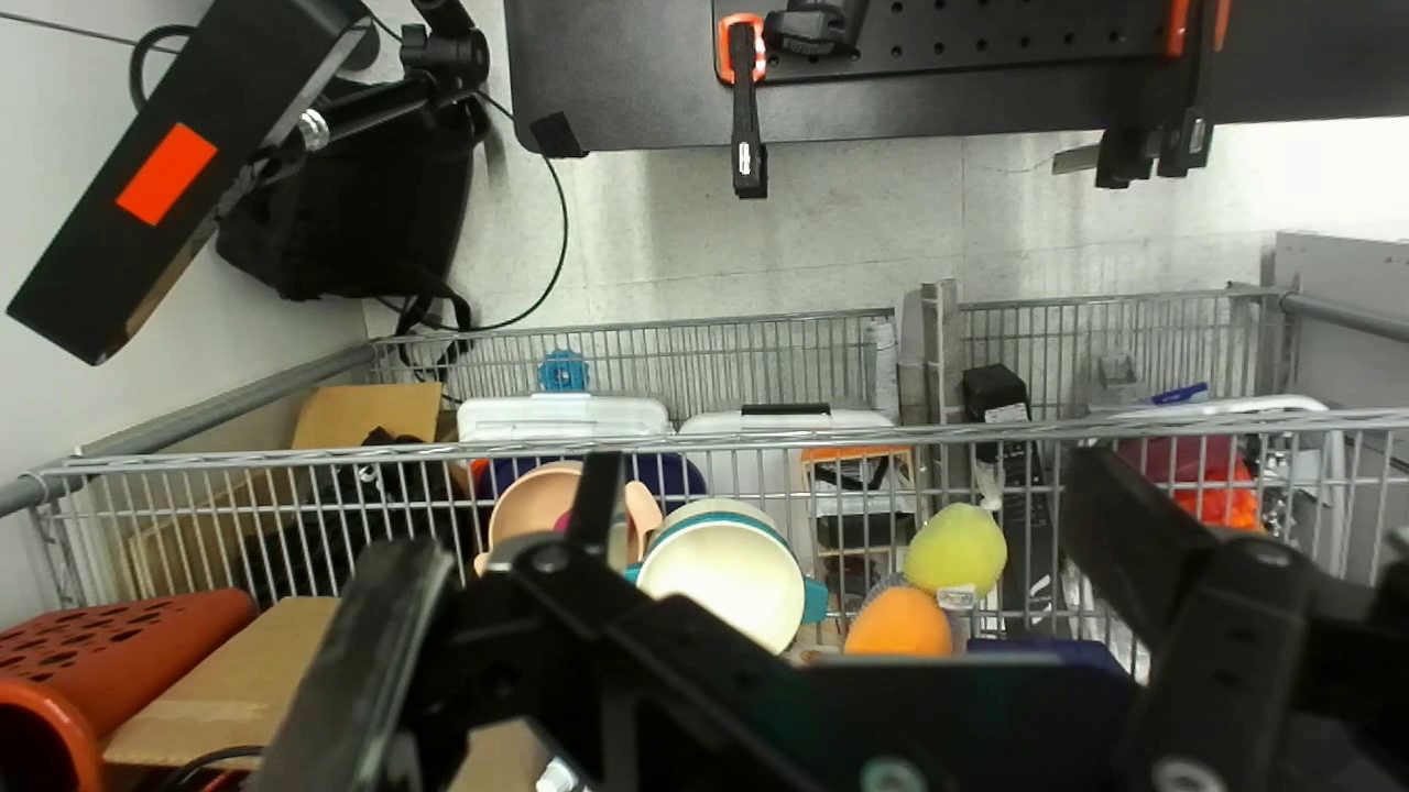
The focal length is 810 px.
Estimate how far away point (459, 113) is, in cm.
114.7
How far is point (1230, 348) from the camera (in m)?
1.180
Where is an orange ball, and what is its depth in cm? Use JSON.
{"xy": [903, 625], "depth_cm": 53.7}
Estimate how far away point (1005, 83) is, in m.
0.510
